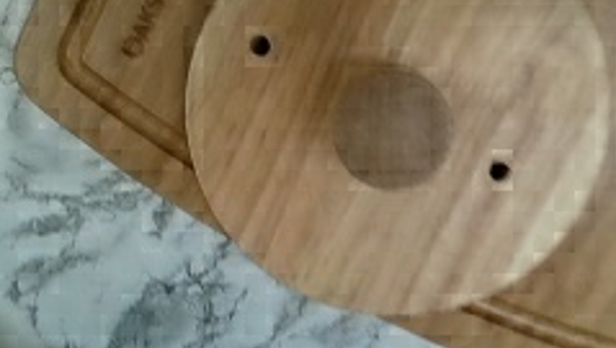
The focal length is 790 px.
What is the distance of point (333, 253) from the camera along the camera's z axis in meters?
0.277

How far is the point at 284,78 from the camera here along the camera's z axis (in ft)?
0.892

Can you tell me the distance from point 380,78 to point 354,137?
1.7cm

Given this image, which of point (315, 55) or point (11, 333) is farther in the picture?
point (11, 333)

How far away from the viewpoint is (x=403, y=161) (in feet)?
0.663

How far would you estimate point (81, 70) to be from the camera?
0.299 metres

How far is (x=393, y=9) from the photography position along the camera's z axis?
0.848 ft

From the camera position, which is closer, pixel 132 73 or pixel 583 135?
pixel 583 135

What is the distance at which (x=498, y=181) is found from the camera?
10.38 inches

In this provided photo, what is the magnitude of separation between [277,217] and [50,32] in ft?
0.363

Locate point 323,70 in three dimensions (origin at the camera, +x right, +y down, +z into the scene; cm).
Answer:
(0.5, -3.5, 26.7)

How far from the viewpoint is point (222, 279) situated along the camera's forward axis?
1.064 ft

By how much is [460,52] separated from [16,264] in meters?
0.199

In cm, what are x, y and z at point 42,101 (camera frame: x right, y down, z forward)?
(-9.9, -2.7, 30.2)

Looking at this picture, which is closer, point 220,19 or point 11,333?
point 220,19

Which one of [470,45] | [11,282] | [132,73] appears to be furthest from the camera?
[11,282]

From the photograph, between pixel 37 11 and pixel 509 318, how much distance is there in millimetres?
209

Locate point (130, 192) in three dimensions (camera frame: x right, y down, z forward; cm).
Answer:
(-7.1, 0.7, 32.2)

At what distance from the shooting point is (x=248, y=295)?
0.324 m

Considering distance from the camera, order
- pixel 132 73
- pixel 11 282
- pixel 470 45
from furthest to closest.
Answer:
pixel 11 282 > pixel 132 73 > pixel 470 45

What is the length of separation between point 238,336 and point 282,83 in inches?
4.43

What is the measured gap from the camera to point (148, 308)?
0.330 meters

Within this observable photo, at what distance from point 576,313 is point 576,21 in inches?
4.34
